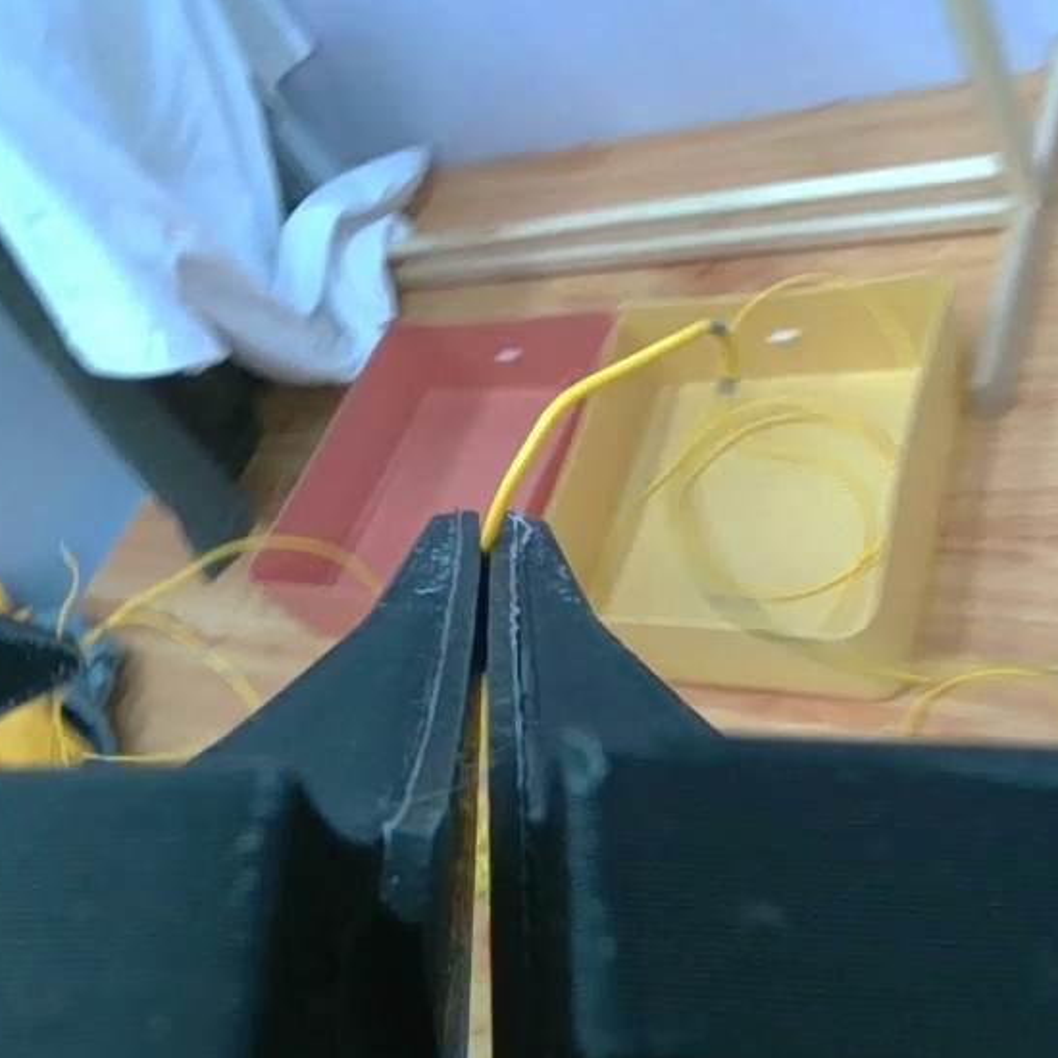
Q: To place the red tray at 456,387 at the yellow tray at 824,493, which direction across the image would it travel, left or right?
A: Right
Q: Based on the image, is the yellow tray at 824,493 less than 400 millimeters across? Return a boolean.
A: True
